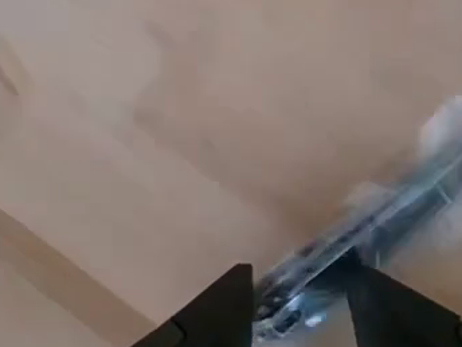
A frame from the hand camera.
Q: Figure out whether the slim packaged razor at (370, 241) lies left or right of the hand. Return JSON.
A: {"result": "right"}
